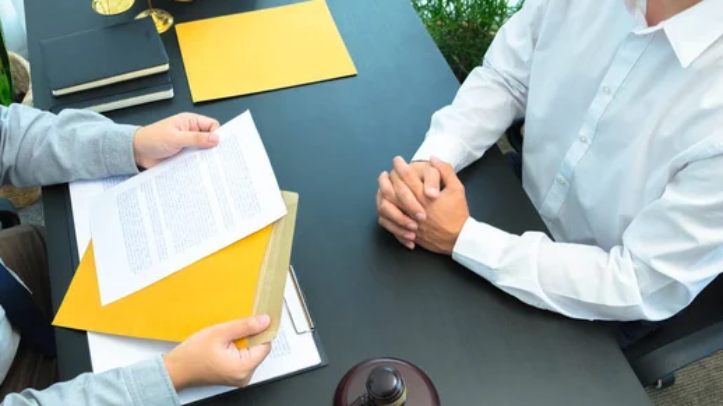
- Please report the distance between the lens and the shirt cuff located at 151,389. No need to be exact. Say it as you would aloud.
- ninety-four centimetres
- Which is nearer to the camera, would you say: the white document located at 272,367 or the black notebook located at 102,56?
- the white document
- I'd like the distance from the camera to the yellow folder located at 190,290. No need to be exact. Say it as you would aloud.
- one hundred three centimetres
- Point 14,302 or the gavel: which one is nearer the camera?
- the gavel
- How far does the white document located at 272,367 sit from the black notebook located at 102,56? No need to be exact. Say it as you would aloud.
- sixty-one centimetres
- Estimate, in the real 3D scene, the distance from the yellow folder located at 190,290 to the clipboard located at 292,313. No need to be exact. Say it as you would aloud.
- thirteen centimetres
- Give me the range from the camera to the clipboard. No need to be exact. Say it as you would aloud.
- one hundred three centimetres
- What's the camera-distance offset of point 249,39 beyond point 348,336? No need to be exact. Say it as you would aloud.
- thirty-four centimetres
